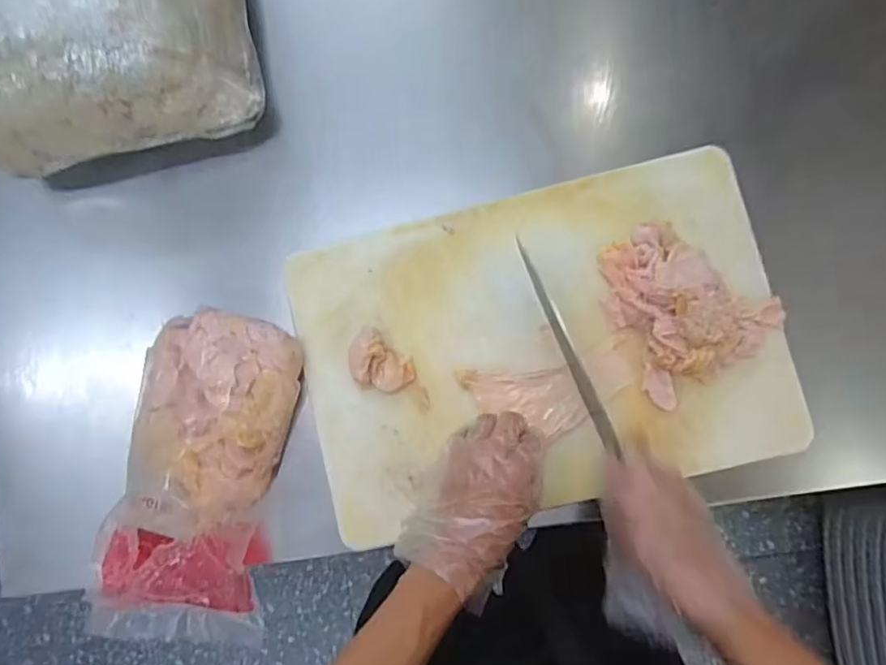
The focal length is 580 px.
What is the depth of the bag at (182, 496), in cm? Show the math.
Edges: (223, 310), (165, 641)
Physical span ≈ 31.3 cm
Apparent span = √((223 − 165)² + (641 − 310)²) = 336 px
Depth = focal length × physical span / apparent span = 580 × 31.3 / 336 = 54.0 cm
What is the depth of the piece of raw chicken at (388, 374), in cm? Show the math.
Edges: (352, 341), (428, 407)
Physical span ≈ 9.4 cm
Apparent span = √((428 − 352)² + (407 − 341)²) = 101 px
Depth = focal length × physical span / apparent span = 580 × 9.4 / 101 = 54.0 cm
